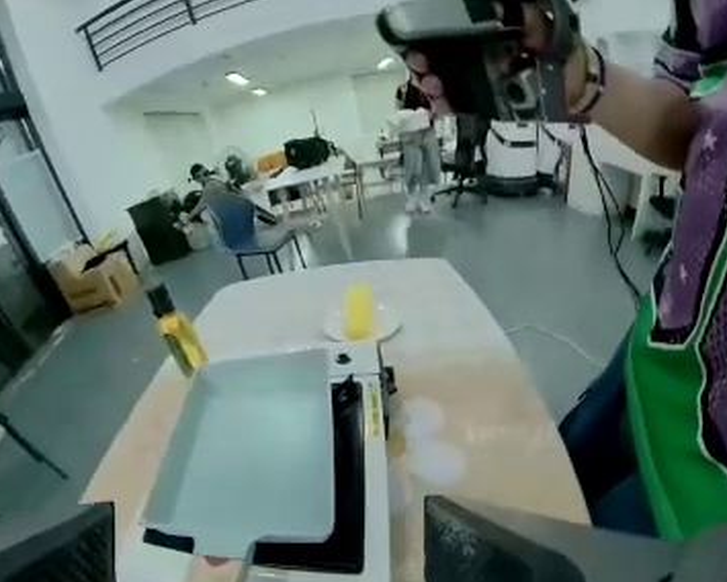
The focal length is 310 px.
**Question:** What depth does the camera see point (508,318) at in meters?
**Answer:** Around 1.94 metres

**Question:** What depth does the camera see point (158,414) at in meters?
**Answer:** Around 0.46 metres

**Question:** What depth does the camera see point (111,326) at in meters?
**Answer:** Around 2.38 metres

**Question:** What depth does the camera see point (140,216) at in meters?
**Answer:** Around 3.43 metres

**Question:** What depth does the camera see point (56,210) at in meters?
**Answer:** Around 2.74 metres

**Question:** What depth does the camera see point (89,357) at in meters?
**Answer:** Around 1.96 metres

